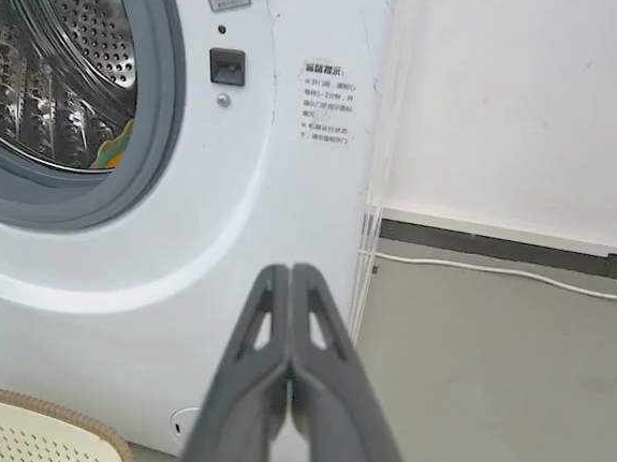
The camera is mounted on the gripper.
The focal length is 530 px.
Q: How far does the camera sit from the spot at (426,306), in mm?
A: 864 millimetres, roughly.
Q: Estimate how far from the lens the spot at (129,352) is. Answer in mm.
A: About 488 millimetres.
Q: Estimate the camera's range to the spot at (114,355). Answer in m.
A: Approximately 0.50 metres.
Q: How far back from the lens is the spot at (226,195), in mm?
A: The camera is 384 millimetres from the spot at (226,195).
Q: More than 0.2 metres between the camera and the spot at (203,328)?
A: yes
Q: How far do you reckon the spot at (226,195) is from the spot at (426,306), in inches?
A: Estimated: 22 inches.
